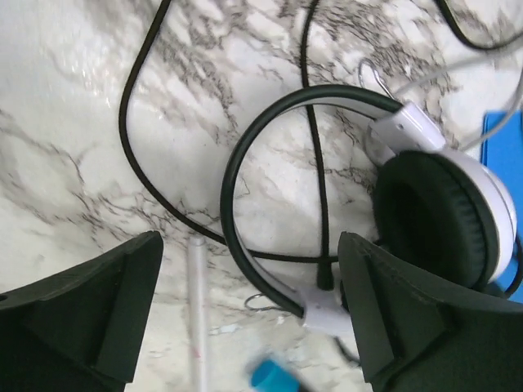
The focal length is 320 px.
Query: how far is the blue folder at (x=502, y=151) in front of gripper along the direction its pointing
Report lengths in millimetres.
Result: 135 mm forward.
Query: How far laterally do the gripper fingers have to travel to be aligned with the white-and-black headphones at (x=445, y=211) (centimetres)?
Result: Best guess: 10.9 cm right.
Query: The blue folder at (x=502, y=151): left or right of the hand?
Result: Right.
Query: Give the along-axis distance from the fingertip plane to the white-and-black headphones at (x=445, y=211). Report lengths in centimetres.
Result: 2.8 cm.
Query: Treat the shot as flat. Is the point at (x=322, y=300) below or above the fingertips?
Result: The point at (x=322, y=300) appears below the fingertips in the shot.
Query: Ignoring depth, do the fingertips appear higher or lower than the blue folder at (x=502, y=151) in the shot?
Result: In the shot, the fingertips appear lower than the blue folder at (x=502, y=151).
